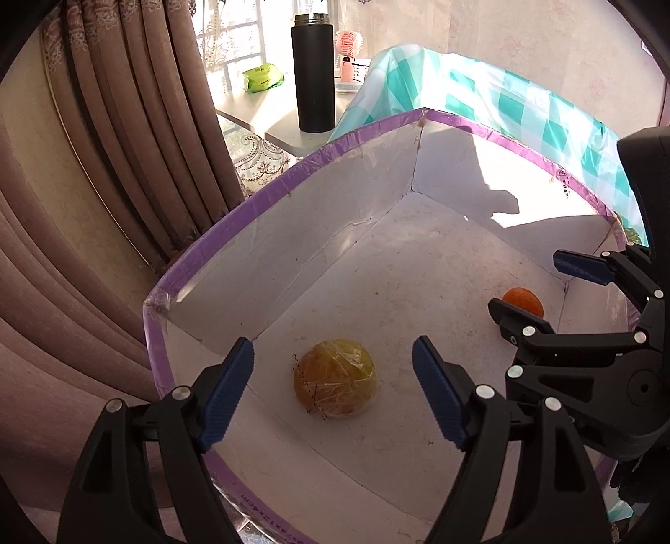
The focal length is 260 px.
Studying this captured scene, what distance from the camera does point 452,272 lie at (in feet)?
0.804

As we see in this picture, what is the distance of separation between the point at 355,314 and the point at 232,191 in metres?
0.664

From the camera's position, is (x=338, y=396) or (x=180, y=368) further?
(x=338, y=396)

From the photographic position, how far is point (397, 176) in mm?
266

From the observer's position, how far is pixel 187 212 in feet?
2.113

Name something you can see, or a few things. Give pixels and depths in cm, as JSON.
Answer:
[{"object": "black flask", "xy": [313, 73], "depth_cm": 31.2}, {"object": "plastic-wrapped yellow-green fruit", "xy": [333, 378], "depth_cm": 16.7}]

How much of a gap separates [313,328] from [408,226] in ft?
0.510

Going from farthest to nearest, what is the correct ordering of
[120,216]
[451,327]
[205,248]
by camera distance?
[120,216] > [451,327] > [205,248]

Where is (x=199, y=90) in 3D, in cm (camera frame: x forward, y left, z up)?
(44.5, 32.9, 45.2)

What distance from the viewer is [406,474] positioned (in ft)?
0.481

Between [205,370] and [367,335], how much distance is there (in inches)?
6.02

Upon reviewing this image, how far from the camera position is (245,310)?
18.7 cm

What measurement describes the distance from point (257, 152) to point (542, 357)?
1257 mm

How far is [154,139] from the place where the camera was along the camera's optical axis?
1.444 feet

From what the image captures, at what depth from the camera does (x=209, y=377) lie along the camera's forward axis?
80 millimetres

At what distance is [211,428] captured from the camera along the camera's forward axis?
6.4 cm

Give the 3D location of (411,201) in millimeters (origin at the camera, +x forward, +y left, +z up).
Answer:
(304, -96, 93)

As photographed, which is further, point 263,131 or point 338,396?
point 263,131
